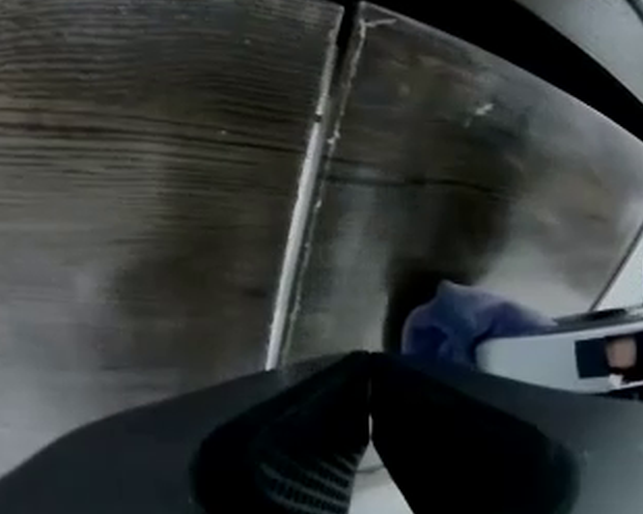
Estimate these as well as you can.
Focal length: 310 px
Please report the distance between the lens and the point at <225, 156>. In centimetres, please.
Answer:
About 11.1 cm.
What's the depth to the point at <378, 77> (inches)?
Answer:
It's 4.2 in away.
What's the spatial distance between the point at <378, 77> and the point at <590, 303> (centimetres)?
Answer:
I get 36.8 cm.
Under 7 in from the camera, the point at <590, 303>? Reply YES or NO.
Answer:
NO.
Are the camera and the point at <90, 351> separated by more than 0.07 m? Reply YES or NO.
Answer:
YES.
